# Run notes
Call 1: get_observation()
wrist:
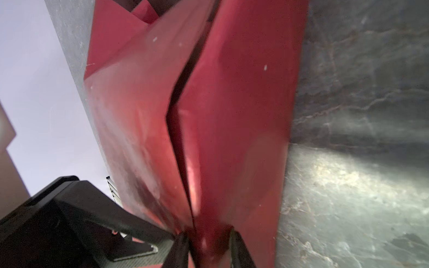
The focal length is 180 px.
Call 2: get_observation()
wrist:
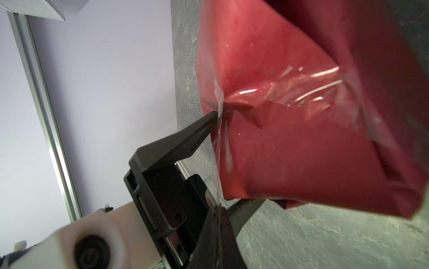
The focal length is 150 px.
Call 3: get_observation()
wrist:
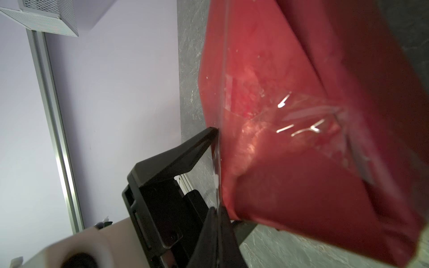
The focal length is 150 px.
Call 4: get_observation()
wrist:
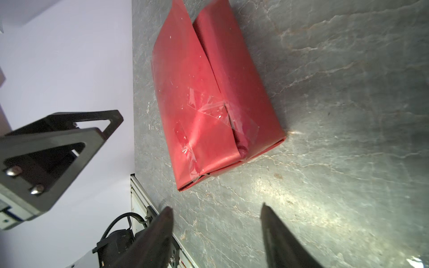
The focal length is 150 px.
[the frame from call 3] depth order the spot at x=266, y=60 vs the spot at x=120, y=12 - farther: the spot at x=120, y=12
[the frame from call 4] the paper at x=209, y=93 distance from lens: 5.5 inches
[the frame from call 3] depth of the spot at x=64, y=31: 15.9 inches
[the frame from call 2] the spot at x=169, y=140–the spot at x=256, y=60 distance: 3.7 inches
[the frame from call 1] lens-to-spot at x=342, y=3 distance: 3.2 inches
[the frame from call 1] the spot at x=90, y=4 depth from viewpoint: 10.5 inches
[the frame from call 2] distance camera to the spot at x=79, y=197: 22.1 inches
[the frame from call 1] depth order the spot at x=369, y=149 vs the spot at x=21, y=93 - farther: the spot at x=21, y=93
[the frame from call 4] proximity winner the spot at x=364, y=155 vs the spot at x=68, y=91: the spot at x=364, y=155
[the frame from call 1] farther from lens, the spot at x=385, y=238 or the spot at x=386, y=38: the spot at x=385, y=238
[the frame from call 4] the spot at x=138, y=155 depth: 22.5 inches
